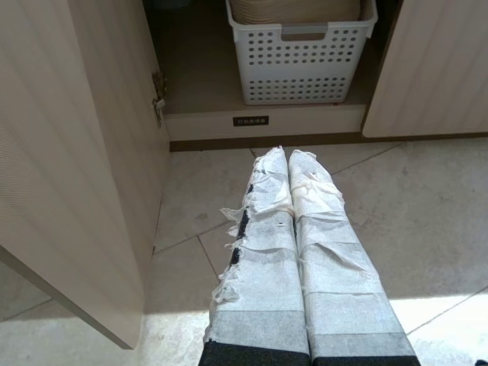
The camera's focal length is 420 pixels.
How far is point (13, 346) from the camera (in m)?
0.70
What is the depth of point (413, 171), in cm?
88.3
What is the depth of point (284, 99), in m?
0.87
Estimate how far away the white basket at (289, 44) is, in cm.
74.9
